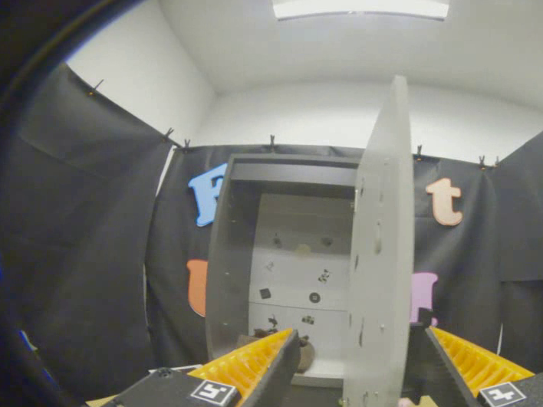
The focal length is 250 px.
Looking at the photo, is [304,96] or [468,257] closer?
[468,257]

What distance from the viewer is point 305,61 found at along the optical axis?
2.013 m

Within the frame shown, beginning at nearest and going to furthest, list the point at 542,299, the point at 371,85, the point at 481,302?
the point at 542,299 < the point at 481,302 < the point at 371,85

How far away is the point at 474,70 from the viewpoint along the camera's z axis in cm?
139.8

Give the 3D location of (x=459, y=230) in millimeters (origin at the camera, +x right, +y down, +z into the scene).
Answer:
(843, 118, 903)

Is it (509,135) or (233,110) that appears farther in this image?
(233,110)

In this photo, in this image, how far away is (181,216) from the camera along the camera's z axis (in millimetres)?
1319

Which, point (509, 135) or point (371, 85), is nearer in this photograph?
point (509, 135)

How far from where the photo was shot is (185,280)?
114.5 cm

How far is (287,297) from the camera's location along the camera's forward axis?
80.7 centimetres

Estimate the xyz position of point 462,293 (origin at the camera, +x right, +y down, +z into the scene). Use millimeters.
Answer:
(809, 440, 788)

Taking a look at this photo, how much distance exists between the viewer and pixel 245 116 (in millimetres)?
2173

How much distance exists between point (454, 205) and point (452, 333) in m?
0.709

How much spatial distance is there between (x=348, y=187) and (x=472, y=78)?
84.86 inches

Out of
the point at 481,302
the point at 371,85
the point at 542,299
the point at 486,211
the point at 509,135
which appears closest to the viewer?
the point at 542,299

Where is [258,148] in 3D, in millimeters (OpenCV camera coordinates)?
(-93, -357, 1416)

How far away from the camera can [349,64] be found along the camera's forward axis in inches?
75.96

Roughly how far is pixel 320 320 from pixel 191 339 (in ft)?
2.279

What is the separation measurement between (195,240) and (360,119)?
1573mm

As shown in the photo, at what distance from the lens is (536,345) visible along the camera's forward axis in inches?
14.54

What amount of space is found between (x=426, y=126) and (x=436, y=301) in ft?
4.814

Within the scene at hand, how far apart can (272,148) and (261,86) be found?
150.0cm

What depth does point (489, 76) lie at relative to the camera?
1356mm
